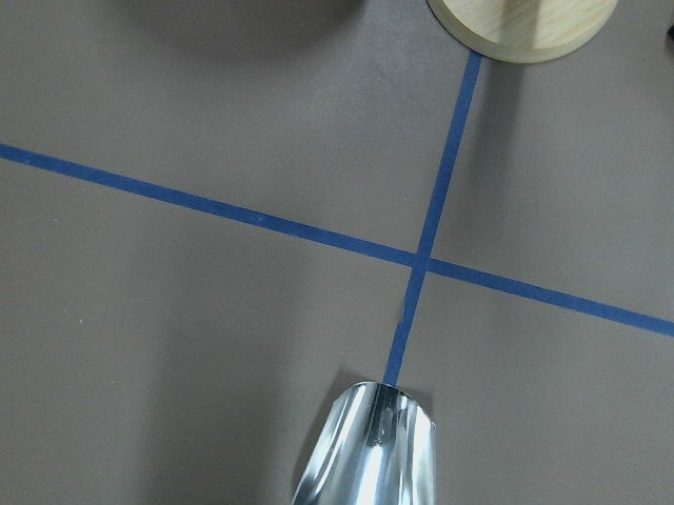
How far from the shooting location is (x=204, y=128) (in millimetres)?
346

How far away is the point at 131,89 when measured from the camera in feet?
1.135

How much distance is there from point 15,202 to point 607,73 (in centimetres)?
43.4

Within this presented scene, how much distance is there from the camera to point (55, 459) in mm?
334

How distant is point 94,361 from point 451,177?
11.08 inches

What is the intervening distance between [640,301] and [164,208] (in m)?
0.344

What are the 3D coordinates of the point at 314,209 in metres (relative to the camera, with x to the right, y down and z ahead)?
(-0.017, -0.029, 0.345)

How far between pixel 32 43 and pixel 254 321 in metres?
0.255

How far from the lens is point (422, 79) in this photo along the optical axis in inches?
13.80

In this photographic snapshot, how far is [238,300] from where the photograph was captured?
0.341 metres

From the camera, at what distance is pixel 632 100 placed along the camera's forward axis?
353 mm

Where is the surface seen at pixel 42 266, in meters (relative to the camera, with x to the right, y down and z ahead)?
(-0.207, 0.011, 0.340)

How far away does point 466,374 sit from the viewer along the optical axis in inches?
13.47

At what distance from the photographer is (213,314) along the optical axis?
340mm

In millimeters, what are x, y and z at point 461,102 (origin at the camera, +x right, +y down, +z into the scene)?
(89, -107, 350)

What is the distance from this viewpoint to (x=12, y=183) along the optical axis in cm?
34.2

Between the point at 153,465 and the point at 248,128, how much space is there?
244 millimetres

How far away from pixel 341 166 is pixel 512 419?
0.215m
